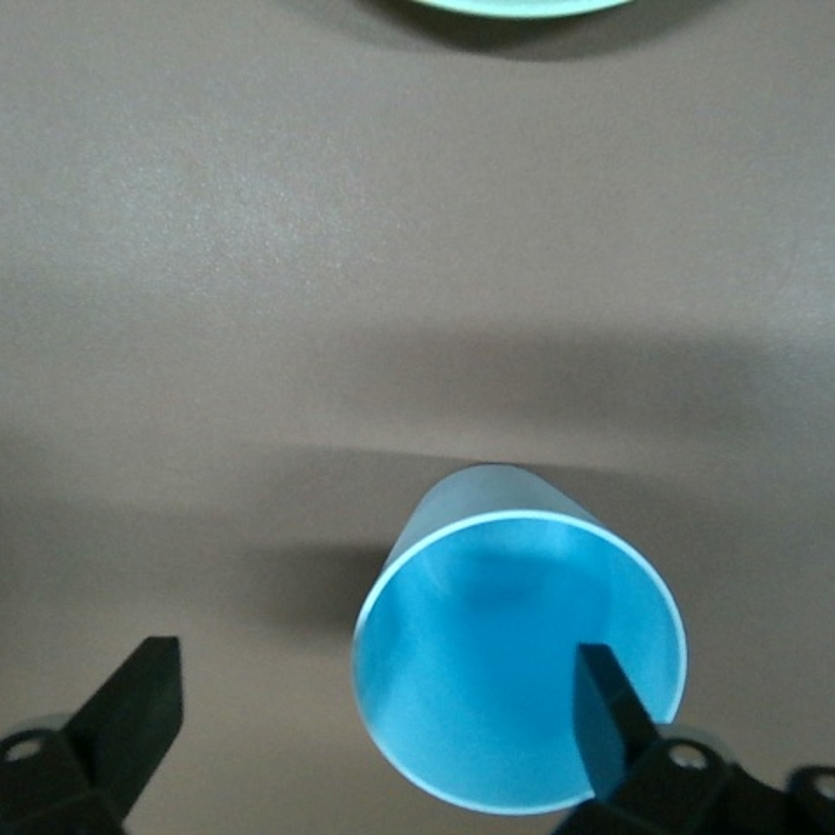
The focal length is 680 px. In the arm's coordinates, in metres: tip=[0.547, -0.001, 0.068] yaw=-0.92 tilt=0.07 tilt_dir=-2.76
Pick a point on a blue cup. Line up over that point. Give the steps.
Blue cup: at (521, 661)
Spot straight below the gripper: (379, 678)
Error right in the image ≈ 0.041 m
Error up in the image ≈ -0.020 m (measured parallel to the ground, though from here the point appears above the landing spot)
Image right, in the arm's axes = (cos(yaw), sin(yaw)) = (cos(-0.92), sin(-0.92)) = (0.606, -0.796)
Image up, in the arm's axes = (-sin(yaw), cos(yaw)) = (0.796, 0.606)
Move = error right × image right + error up × image up = 0.041 × (0.606, -0.796) + (-0.020) × (0.796, 0.606) = (0.009, -0.045) m
Goal = tip + move = (0.547, -0.001) + (0.009, -0.045) = (0.556, -0.046) m
Length of the move = √(0.009² + (-0.045)²) = 0.046 m
Lined up already (within 0.02 m)? 0.046 ≥ 0.02, so no
